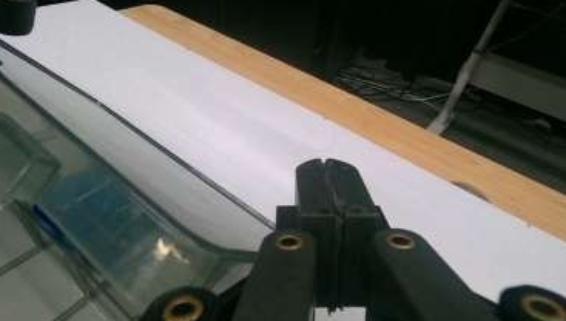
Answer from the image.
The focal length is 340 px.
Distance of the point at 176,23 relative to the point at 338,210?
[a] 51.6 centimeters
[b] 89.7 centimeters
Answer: a
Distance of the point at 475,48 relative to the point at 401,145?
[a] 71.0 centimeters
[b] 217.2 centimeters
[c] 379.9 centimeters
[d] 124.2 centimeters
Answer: d
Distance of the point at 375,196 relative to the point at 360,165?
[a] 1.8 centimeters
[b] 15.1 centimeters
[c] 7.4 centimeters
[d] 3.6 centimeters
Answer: d
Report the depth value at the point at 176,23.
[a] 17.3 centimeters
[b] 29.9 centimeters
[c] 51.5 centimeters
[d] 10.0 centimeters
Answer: c
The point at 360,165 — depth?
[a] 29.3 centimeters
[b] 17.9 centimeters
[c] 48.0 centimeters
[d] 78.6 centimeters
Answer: a
